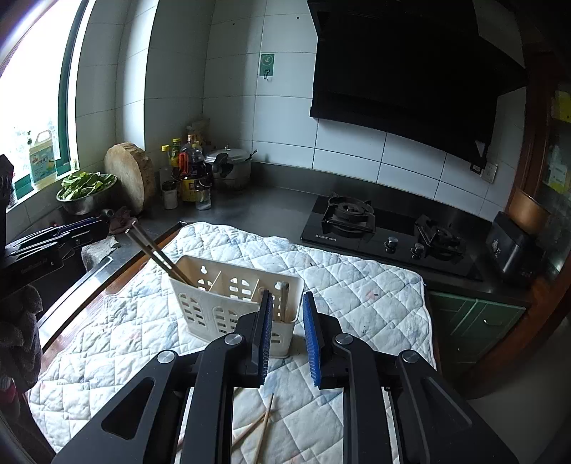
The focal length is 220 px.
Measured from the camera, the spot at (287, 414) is 26.0 centimetres away.
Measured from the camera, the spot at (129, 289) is 42.9 centimetres away.
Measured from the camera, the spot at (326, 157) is 102.4 centimetres away.
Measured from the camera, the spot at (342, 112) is 83.1 centimetres away.
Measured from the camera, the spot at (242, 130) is 106.1 centimetres away.
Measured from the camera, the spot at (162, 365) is 6.0 centimetres away.
